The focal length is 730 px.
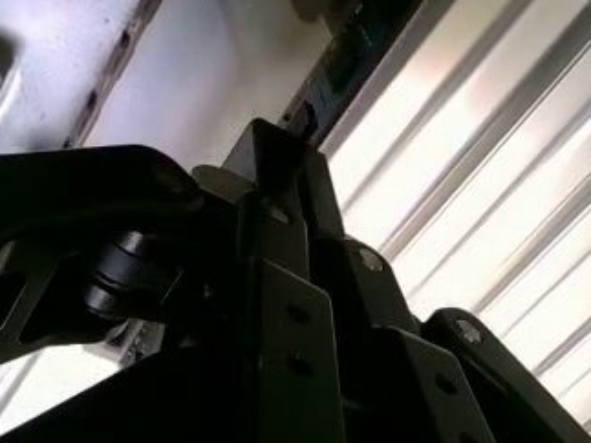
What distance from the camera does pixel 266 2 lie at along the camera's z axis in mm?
174

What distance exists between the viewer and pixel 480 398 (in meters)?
0.11

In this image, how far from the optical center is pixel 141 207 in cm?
10.2

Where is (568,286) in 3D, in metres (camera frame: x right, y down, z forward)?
(0.089, 0.021, 0.243)

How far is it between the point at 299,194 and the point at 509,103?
0.304 feet

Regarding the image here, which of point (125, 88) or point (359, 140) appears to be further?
point (359, 140)

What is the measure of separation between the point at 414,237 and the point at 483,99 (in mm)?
47

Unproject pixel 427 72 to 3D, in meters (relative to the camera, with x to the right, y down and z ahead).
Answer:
(0.035, -0.040, 0.196)

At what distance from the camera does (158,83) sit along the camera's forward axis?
182 mm

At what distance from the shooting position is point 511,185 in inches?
8.64

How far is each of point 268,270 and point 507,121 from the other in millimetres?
132

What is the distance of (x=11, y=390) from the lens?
24.3 centimetres

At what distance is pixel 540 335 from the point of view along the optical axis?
10.02 inches

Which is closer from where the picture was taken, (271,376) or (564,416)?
(271,376)

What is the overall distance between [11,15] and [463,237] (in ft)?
0.47

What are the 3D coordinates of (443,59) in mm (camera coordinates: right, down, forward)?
(39, -43, 195)

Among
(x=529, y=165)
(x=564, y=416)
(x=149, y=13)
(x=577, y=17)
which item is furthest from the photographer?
(x=529, y=165)

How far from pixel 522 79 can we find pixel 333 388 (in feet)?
0.47

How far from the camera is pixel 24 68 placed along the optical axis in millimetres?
175

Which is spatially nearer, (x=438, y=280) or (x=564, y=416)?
(x=564, y=416)

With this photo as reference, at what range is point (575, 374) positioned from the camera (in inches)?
10.50

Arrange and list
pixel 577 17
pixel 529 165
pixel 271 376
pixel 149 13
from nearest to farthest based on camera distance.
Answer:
pixel 271 376 → pixel 149 13 → pixel 577 17 → pixel 529 165

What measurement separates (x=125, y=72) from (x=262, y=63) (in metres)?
0.04
